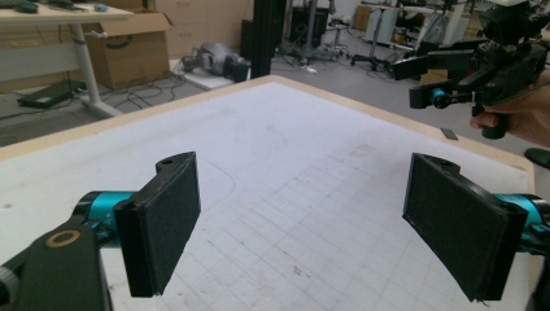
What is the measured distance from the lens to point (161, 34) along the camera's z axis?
2.291 m

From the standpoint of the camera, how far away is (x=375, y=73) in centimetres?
328.6

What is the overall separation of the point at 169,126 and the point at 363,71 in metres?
3.264

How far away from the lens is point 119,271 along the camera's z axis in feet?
0.740

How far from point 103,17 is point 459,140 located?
1504 mm

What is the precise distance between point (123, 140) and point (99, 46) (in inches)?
81.95

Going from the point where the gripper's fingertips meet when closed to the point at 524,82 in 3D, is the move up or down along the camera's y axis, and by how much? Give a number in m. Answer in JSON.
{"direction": "up", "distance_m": 0.078}

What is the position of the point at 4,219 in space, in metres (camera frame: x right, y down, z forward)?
(-0.250, 0.059, 0.259)

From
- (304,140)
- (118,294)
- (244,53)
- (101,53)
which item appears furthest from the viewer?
(244,53)

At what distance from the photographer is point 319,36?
11.784 feet

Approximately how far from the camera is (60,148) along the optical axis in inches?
14.21

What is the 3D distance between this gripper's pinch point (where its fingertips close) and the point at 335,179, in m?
0.254

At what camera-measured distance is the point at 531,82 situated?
0.892 feet

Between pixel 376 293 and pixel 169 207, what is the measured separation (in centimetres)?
21.4

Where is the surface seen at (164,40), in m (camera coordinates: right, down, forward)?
(-0.923, -0.955, 2.327)

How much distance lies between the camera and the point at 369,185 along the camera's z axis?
35.4 centimetres

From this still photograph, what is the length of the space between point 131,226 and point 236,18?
11.643 ft

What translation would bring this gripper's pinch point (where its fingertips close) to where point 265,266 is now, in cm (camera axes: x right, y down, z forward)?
(-1.8, 8.8, 12.9)

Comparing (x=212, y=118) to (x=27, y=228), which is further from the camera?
(x=212, y=118)

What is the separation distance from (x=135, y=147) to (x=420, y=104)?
0.350 meters

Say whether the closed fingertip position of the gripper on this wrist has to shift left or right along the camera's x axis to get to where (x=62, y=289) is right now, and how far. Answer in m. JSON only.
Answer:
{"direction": "left", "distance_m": 0.045}

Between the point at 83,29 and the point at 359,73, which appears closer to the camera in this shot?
the point at 83,29

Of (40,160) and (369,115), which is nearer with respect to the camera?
(40,160)

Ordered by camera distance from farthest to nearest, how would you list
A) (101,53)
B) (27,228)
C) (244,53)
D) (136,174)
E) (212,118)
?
(244,53), (101,53), (212,118), (136,174), (27,228)

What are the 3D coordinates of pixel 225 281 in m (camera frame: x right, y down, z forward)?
(-0.041, 0.102, 0.227)

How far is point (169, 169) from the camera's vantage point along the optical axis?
86 mm

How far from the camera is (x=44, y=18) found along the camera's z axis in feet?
3.710
